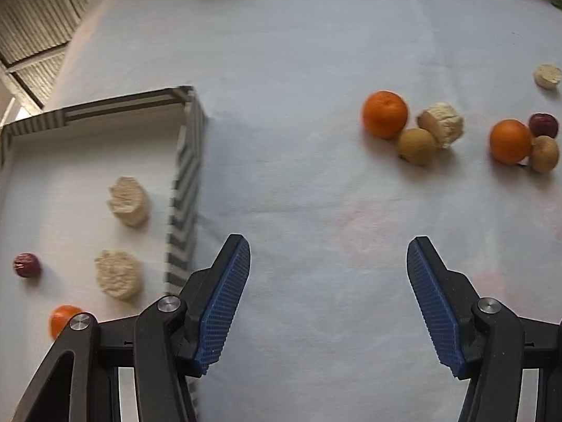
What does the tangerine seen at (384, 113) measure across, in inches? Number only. 1.2
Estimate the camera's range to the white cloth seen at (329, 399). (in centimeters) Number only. 14.3
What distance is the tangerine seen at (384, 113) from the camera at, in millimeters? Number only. 202
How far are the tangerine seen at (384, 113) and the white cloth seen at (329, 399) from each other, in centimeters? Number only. 17.6
